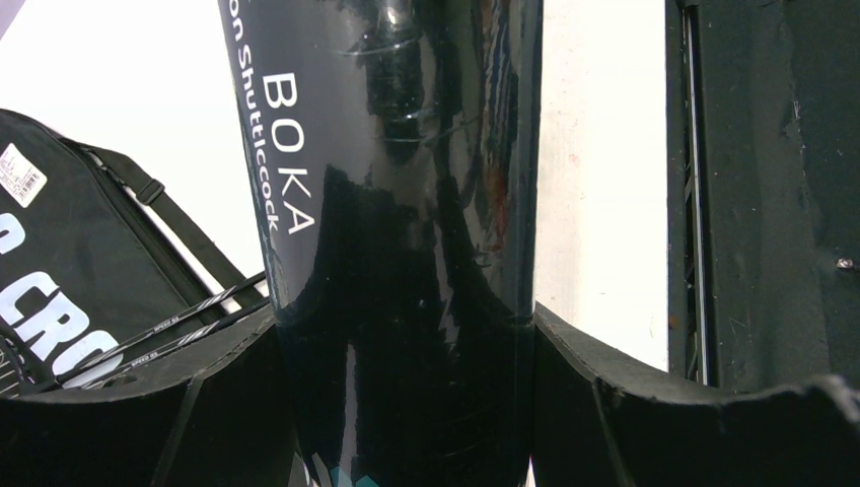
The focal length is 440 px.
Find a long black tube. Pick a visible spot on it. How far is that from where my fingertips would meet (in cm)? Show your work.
Where the fingertips would meet: at (412, 299), depth ~ 14.9 cm
Long black tube: at (389, 85), depth ~ 7.4 cm
Forward = object depth - fingertip depth = 7.4 - 14.9 = -7.5 cm
Right of the fingertips ~ -0.1 cm
Down from the fingertips ~ -4.4 cm
Straight-line distance = sqrt(forward**2 + right**2 + down**2) = sqrt((-7.5)**2 + (-0.1)**2 + (-4.4)**2) = 8.7 cm
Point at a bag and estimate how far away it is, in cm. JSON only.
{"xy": [99, 279], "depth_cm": 35.5}
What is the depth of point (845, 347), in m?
0.266
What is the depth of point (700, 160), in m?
0.327
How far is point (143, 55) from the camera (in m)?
0.451
